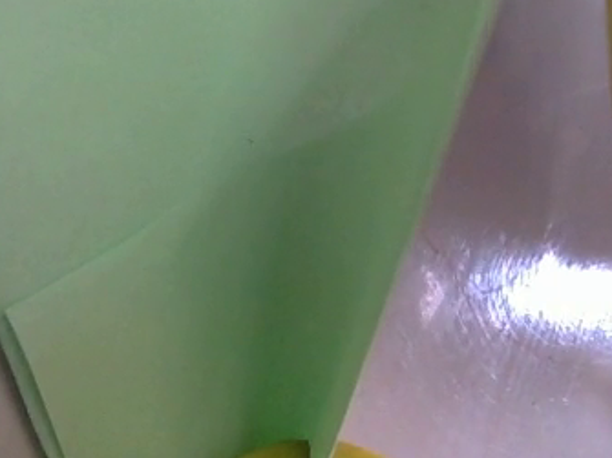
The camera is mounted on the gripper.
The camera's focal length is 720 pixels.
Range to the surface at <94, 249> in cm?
7.9
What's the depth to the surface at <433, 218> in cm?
13.3
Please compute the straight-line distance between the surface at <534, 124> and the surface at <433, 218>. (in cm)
5.1
